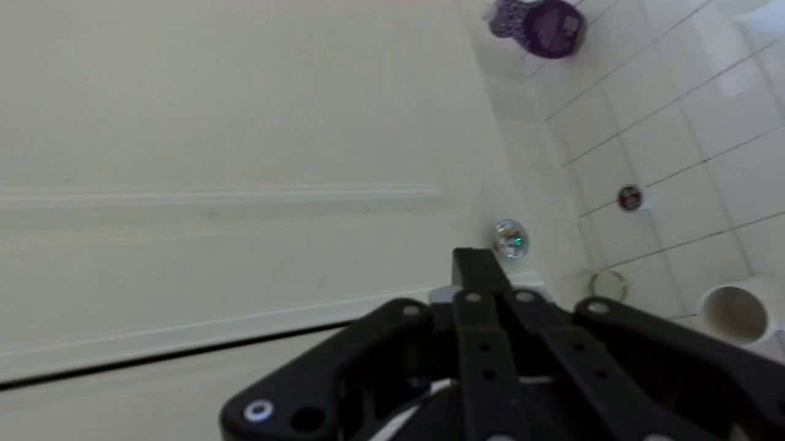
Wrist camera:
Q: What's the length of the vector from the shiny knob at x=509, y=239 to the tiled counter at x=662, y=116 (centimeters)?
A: About 57.2 centimeters
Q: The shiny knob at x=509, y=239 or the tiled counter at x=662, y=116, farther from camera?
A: The tiled counter
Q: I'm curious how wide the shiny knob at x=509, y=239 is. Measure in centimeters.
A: About 2.7 centimeters
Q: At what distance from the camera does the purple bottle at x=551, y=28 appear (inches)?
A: About 32.9 inches
